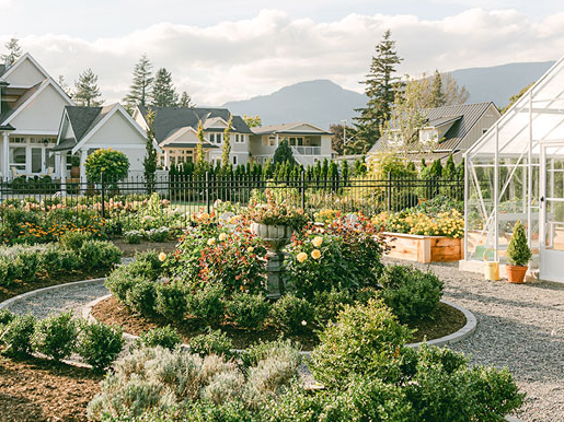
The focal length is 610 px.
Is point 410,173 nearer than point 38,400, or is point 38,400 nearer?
point 38,400

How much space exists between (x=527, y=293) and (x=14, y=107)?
3180 centimetres

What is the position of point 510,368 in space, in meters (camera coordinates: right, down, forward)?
(2.35, 1.65, 6.99)

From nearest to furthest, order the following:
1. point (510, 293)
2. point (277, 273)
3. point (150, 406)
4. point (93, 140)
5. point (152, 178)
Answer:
1. point (150, 406)
2. point (277, 273)
3. point (510, 293)
4. point (152, 178)
5. point (93, 140)

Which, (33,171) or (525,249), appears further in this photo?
(33,171)

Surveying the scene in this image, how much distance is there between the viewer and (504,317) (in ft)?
31.1

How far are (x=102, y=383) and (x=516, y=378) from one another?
422cm

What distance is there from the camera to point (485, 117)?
4583 cm

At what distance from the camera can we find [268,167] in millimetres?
38622

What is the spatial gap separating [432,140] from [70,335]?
88.1 feet

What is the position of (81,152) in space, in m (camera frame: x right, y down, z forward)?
(-10.84, -3.16, 31.69)

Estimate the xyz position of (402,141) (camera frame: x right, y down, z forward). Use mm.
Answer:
(5170, -3105, 27915)

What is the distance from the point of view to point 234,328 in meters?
7.51

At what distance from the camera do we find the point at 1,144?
105ft

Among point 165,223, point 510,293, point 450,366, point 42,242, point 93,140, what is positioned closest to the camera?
point 450,366

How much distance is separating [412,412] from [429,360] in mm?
829

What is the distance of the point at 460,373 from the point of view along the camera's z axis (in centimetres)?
497

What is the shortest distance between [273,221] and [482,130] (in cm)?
3884

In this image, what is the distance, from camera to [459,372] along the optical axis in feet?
16.4

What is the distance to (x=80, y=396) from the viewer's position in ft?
16.1

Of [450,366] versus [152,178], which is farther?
[152,178]

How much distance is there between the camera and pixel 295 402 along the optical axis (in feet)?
13.8

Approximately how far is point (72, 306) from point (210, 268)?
2324 millimetres
